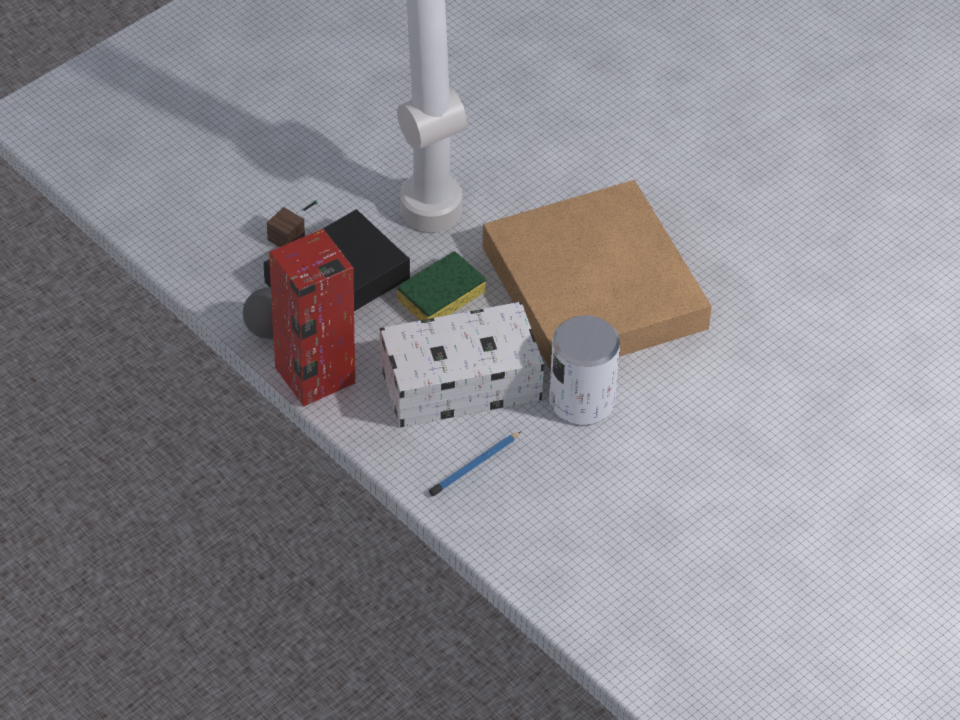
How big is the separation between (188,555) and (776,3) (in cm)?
114.0

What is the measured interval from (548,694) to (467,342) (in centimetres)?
86.4

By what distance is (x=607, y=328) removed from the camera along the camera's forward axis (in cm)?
325.0

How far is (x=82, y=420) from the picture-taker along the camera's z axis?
429.5cm

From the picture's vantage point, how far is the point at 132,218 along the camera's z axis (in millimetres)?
3490

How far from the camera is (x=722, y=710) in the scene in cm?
306.3

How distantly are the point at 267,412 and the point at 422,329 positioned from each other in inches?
41.14

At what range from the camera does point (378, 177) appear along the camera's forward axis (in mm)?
3540

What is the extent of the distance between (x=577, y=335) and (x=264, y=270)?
0.401 meters

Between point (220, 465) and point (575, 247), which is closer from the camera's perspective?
point (575, 247)

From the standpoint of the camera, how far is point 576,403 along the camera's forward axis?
3.270 m

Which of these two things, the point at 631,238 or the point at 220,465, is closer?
the point at 631,238

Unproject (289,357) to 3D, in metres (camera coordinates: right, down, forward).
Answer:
(-0.212, -0.003, 3.283)

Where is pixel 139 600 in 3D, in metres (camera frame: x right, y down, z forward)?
(-0.471, 0.333, 4.093)

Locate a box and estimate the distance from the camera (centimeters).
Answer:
(597,269), 339.6 centimeters

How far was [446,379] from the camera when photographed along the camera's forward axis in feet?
10.684

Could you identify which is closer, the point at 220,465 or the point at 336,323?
the point at 336,323

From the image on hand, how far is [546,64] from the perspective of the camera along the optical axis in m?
3.670
